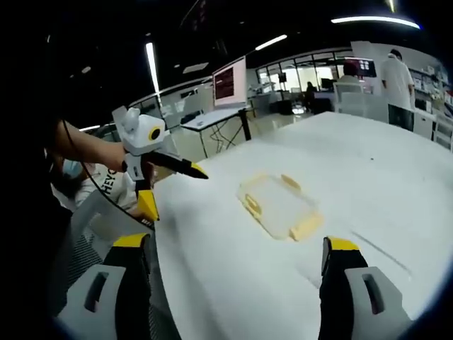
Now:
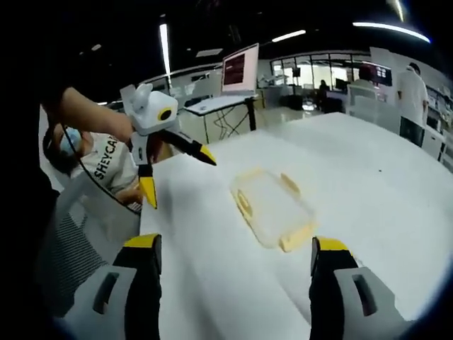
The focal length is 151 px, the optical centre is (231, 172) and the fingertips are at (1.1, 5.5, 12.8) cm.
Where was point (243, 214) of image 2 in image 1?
[252, 214]
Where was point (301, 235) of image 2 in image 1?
[307, 224]
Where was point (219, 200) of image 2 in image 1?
[228, 205]
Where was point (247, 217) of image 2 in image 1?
[256, 216]
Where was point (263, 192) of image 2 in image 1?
[267, 193]
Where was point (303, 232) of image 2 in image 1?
[309, 223]
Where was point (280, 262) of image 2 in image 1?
[293, 250]
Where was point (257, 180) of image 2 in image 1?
[263, 183]
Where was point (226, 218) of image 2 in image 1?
[237, 220]
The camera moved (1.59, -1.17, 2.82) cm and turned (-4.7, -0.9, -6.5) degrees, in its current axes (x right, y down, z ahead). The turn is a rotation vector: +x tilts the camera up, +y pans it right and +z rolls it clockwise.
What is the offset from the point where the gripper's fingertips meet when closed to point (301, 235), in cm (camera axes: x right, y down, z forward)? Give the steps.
Same point in image 1: (307, 224)
Lens distortion: noticeable, but triangulation still works here
Corrected for the turn = (307, 224) rotated by (4.7, 0.9, 6.5) degrees = (302, 219)
Shift in y = 219 − 235 = -16 px
Pixels from centre = 219 − 172 = 47 px
Depth = (focal length × move down − pixels from centre × move ahead) / shift = (151 × (-1.17) − 47 × 2.82) / (-16) = (-176.67 − 132.54) / (-16) = -309.21 / (-16) = 19.3 cm
Right of the camera ≈ 10.2 cm
Down from the camera ≈ 9.4 cm
From the fingertips = (right, down, depth) − fingertips = (10.2, 9.4, 19.3) − (1.1, 5.5, 12.8) = (9.1, 3.9, 6.5) cm
Between the fingers? no
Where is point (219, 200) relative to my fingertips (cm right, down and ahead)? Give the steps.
Same point in image 1: (228, 205)
Lens distortion: small
Corrected for the turn = (228, 205) rotated by (4.7, 0.9, 6.5) degrees = (227, 192)
Shift in x = 227 − 219 = 8 px, too small to triangulate
Depth by eye ≈ 30.2 cm
Right of the camera = (x − centre x) × depth / focal length = (219 − 231) × 30.2 / 151 = -2.4 cm
Down from the camera = (y − centre y) × depth / focal length = (200 − 172) × 30.2 / 151 = 5.6 cm
From the fingertips = (right, down, depth) − fingertips = (-2.4, 5.6, 30.2) − (1.1, 5.5, 12.8) = (-3.5, 0.1, 17.4) cm
Between the fingers? no
